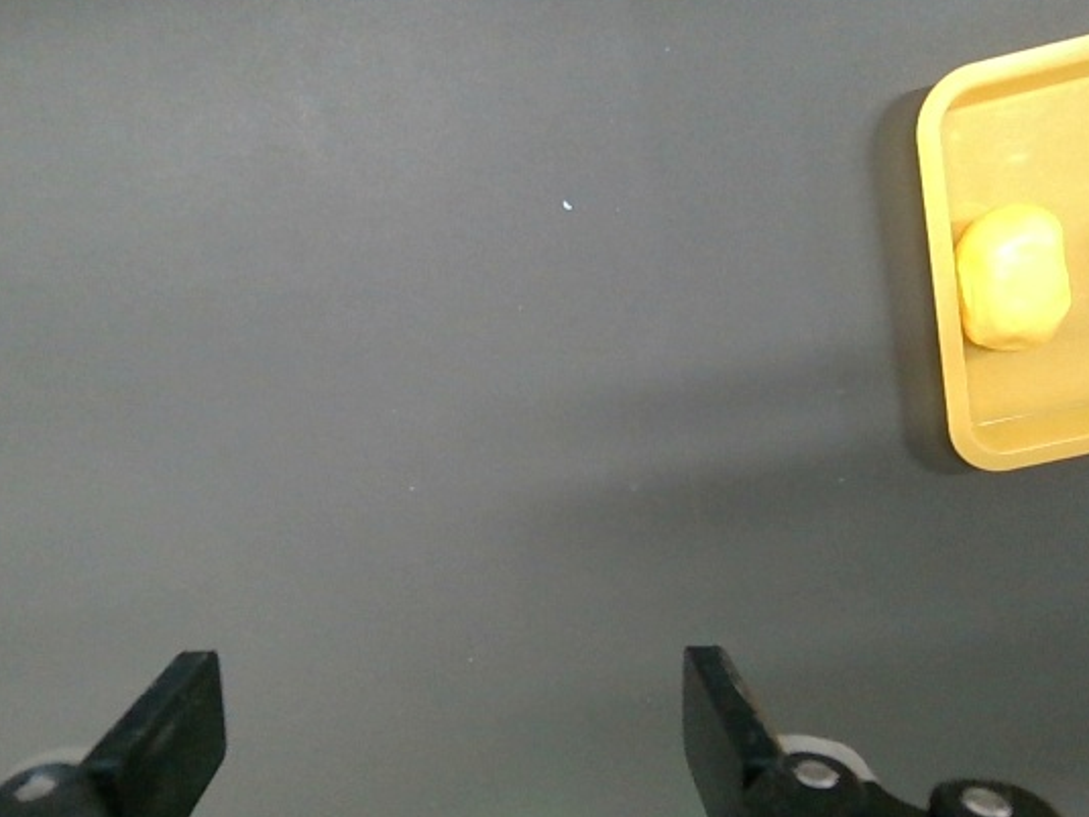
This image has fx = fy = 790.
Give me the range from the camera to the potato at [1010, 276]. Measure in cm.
47.7 cm
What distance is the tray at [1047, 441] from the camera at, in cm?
52.6 cm
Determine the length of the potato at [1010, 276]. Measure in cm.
8.9 cm
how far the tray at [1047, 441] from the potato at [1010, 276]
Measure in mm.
128 mm
